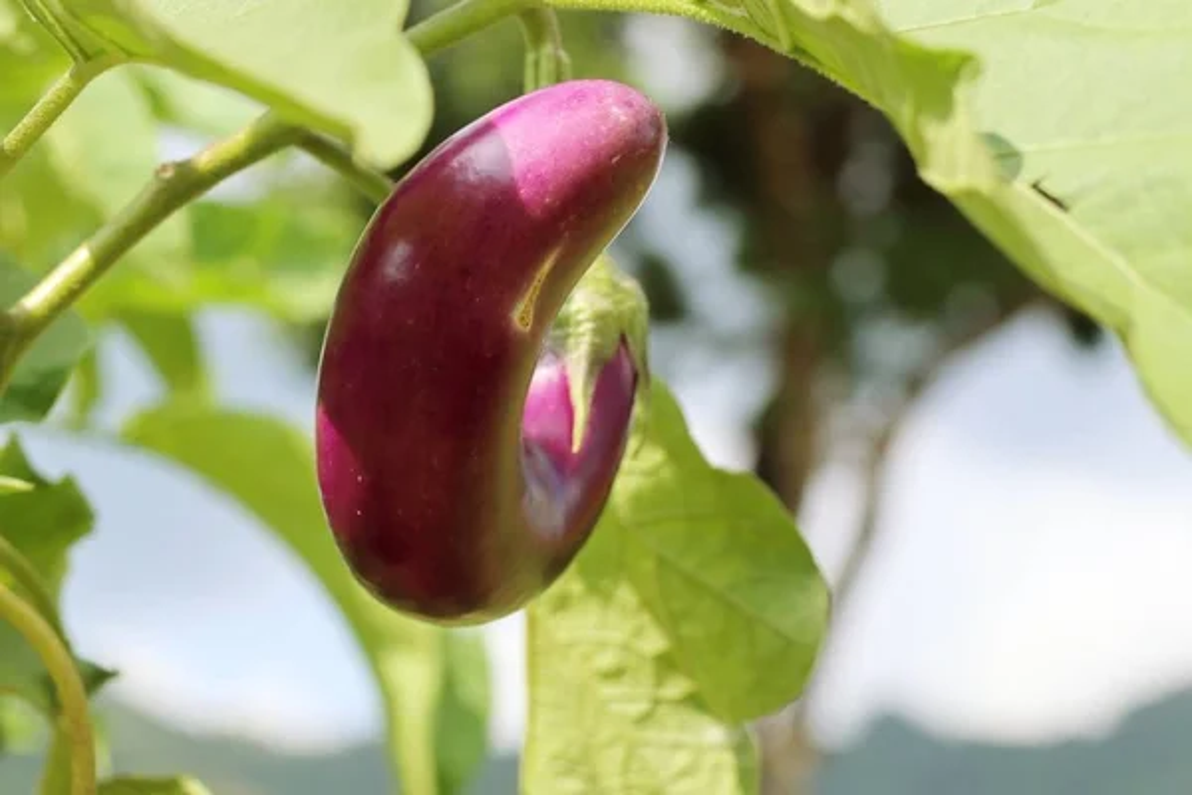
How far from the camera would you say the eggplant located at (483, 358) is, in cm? 56.0 centimetres
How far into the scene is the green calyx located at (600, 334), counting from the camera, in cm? 63.8 centimetres
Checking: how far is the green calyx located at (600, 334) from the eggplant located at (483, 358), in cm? 8.2 centimetres
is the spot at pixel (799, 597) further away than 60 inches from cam nope
